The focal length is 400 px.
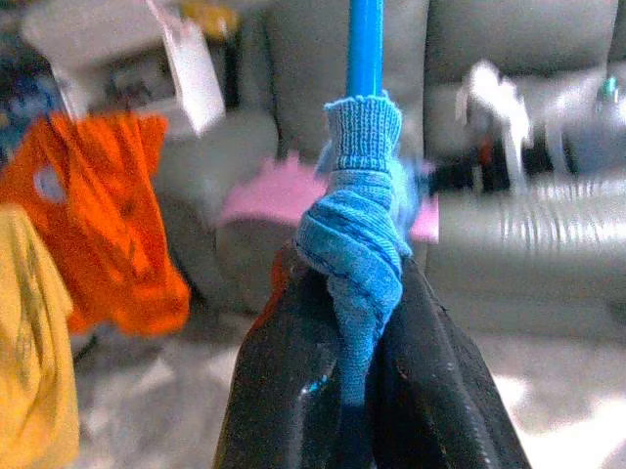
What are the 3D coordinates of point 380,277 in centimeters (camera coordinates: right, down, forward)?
(1.0, 0.7, 6.4)

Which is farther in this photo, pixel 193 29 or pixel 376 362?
pixel 193 29

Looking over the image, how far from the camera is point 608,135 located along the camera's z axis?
0.949 ft

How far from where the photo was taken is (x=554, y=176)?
32.9 centimetres

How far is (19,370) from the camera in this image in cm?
66.8

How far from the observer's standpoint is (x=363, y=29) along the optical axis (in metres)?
0.100

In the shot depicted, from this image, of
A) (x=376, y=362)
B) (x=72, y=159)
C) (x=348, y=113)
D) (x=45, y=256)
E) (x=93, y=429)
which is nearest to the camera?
(x=376, y=362)

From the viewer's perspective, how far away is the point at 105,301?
3.104 ft

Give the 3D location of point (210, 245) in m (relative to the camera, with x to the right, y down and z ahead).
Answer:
(-0.281, 0.031, 1.063)

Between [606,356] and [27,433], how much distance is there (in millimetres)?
1309

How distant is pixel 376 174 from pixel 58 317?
30.58 inches

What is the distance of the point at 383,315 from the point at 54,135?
950 millimetres

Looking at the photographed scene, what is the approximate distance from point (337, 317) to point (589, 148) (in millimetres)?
321

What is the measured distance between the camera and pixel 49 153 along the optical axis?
2.677ft

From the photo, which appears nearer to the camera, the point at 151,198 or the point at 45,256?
the point at 45,256

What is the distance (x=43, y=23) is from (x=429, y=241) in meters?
1.100

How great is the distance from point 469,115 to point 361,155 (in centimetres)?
30.3

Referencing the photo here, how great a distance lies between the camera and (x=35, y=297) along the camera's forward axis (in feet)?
2.137

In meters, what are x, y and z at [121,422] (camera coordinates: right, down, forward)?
(-0.509, 0.496, 1.034)

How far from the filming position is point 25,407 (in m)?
0.687

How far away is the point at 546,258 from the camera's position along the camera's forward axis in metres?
0.865

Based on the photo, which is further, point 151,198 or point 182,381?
point 182,381

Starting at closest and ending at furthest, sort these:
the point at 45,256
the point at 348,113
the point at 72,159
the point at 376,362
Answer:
1. the point at 376,362
2. the point at 348,113
3. the point at 45,256
4. the point at 72,159
